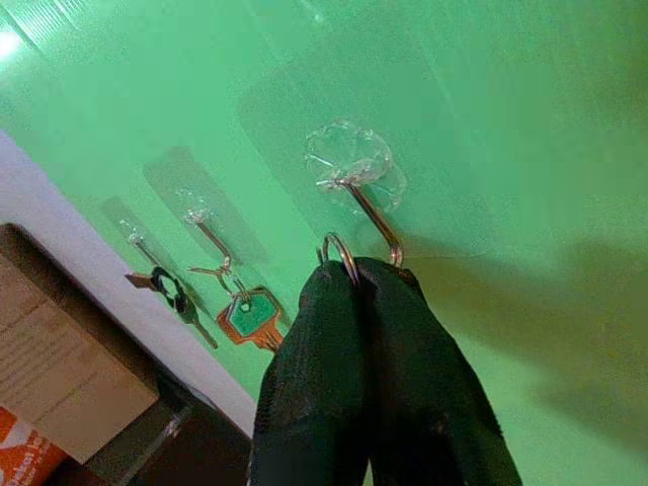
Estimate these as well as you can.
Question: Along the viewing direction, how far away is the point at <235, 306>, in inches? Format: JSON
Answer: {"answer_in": 7}

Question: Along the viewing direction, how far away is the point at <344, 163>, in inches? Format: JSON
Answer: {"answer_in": 4}

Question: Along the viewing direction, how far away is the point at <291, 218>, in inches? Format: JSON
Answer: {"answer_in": 5}

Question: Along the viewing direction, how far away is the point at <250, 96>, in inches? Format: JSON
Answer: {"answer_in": 4}

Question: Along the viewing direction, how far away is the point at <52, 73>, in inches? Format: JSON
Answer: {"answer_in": 6}

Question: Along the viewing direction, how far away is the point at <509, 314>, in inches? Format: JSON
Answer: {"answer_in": 4}

